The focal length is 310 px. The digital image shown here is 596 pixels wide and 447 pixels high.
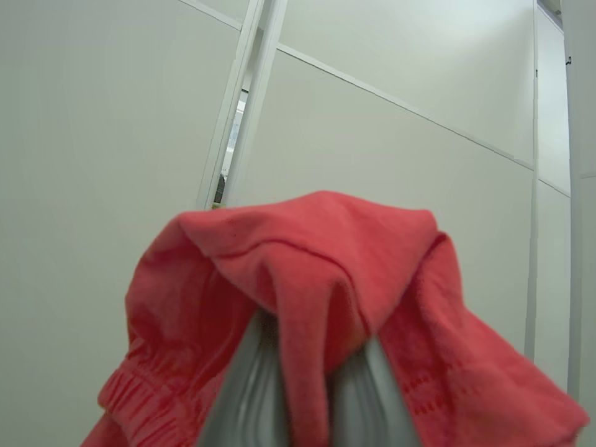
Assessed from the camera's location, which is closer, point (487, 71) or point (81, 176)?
point (81, 176)

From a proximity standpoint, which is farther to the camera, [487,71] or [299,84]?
[487,71]

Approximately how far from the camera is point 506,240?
0.954 m

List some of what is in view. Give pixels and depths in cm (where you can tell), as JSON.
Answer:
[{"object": "soft plain red shorts", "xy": [315, 261]}, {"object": "pale wall", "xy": [43, 185], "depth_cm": 48.3}]

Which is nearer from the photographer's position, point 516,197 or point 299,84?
point 299,84

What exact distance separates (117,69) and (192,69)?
0.422 ft

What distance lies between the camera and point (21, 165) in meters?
0.473

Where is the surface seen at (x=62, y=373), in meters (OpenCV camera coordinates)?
(-0.365, 0.232, 0.471)

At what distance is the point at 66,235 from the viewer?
1.607ft

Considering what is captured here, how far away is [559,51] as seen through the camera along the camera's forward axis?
109.1 centimetres

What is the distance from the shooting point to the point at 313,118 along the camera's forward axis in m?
0.690

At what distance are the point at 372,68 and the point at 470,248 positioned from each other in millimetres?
579

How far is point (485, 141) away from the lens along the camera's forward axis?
0.914 m

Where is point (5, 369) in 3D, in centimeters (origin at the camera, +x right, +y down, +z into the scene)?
(-43.0, 21.4, 44.2)

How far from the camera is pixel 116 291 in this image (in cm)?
51.2

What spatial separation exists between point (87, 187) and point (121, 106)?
6.03 inches

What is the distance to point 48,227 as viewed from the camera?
0.481 metres

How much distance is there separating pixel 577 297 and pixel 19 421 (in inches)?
43.98
